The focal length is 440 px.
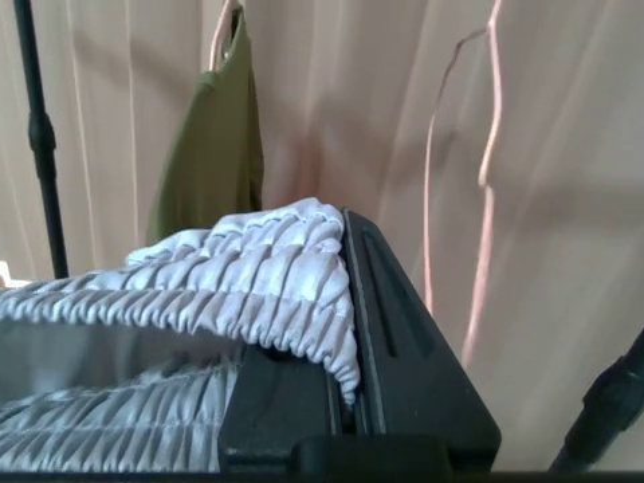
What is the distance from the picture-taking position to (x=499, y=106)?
0.495m

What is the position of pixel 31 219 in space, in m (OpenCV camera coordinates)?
(-0.598, -0.046, 0.850)

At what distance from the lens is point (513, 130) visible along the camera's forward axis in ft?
1.645

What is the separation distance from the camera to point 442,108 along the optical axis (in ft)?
1.700

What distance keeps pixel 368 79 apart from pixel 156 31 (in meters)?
0.302

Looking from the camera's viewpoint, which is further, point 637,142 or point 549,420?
point 549,420

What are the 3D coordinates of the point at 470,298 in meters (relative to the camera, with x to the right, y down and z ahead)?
(0.204, 0.079, 0.610)

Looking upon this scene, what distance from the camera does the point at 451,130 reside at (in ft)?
1.722

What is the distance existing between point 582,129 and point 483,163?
10.4cm

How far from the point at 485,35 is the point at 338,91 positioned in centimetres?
17.6

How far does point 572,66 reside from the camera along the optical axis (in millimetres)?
455

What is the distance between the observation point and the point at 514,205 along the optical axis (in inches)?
21.04

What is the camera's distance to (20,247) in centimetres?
91.4

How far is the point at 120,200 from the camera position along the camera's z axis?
0.781 m

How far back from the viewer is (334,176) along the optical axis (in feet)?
1.976

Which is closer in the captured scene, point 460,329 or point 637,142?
point 637,142

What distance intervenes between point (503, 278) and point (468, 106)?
0.739 feet

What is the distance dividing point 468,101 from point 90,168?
62.7 cm

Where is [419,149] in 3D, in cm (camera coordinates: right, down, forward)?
(12.0, -11.5, 54.7)

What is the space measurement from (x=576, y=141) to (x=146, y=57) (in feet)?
1.841
